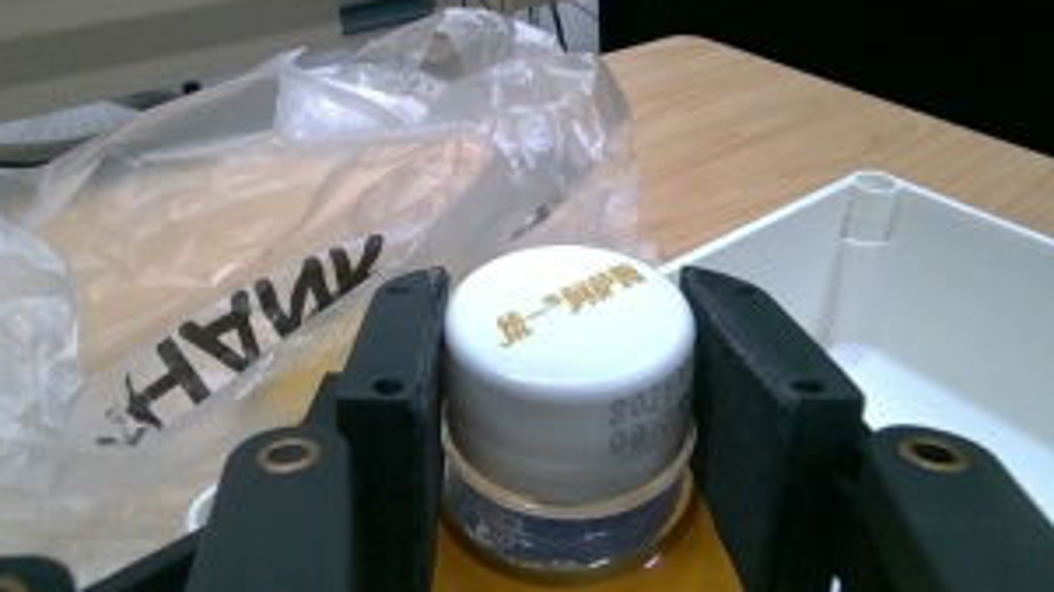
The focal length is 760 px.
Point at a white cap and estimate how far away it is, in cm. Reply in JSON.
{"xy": [604, 331], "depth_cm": 7.9}
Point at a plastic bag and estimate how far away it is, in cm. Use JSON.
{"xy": [253, 190], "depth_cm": 35.1}
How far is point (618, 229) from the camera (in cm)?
31.5
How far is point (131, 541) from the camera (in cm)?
22.5
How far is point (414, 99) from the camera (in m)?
0.352
